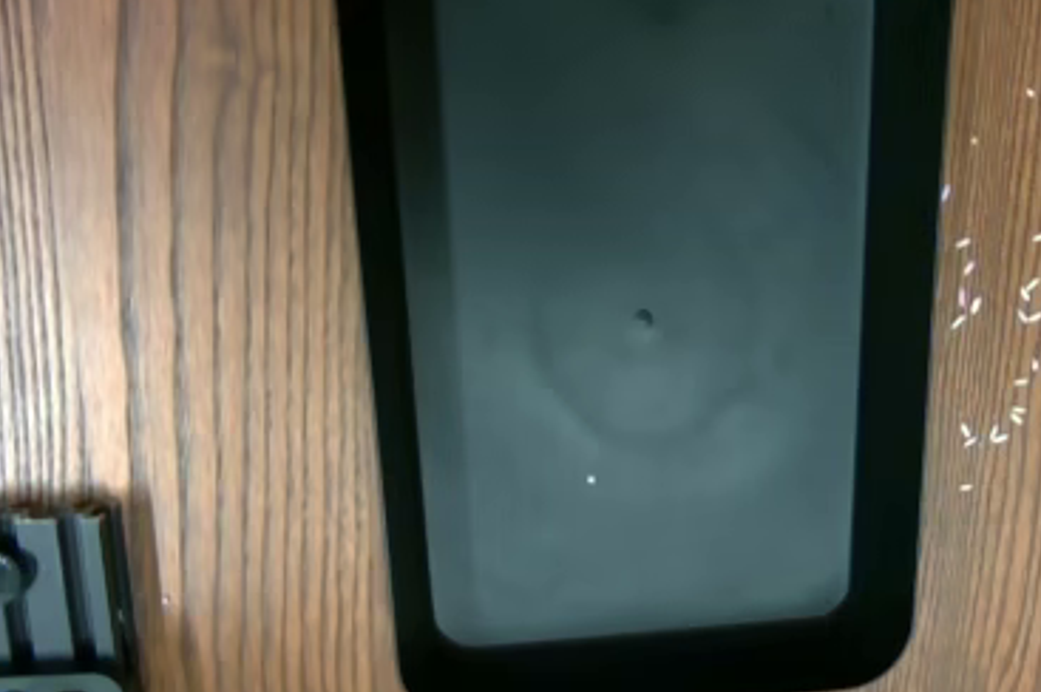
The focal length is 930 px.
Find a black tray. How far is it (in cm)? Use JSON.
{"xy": [648, 106], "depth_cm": 31.6}
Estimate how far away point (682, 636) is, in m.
0.371
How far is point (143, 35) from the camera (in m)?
0.287
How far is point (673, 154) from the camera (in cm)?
32.1
